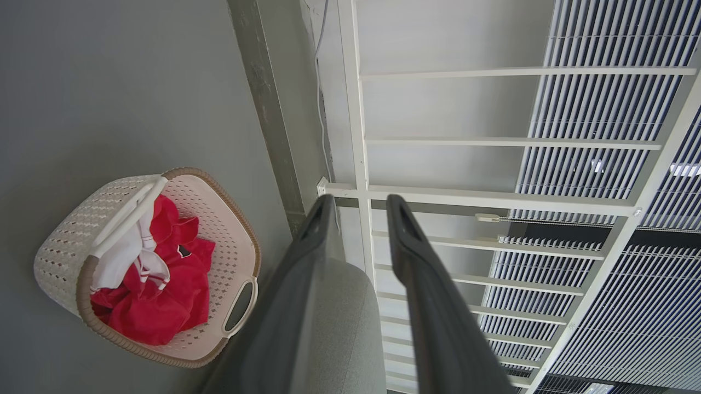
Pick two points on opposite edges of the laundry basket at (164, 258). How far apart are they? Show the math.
Real span ≈ 22.6 cm
Edge pixels: (100, 334), (223, 190)
Span in the image = √((223 - 100)² + (334 - 190)²) = 189 px
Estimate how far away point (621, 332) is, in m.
1.069
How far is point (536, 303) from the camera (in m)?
1.078
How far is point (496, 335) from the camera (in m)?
1.199
